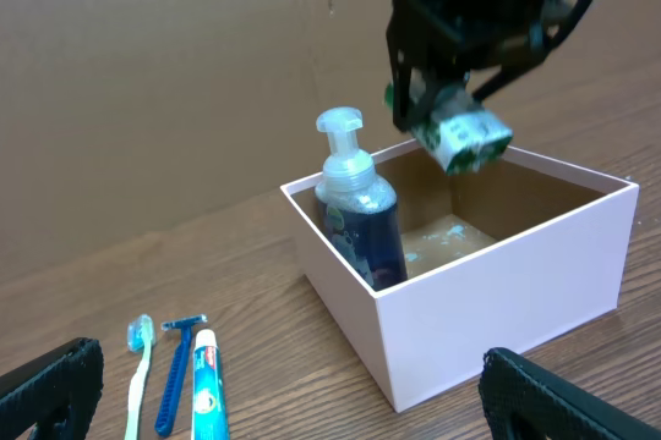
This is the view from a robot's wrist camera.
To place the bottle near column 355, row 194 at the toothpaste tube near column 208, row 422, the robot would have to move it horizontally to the left in the image.
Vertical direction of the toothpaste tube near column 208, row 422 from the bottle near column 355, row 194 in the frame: down
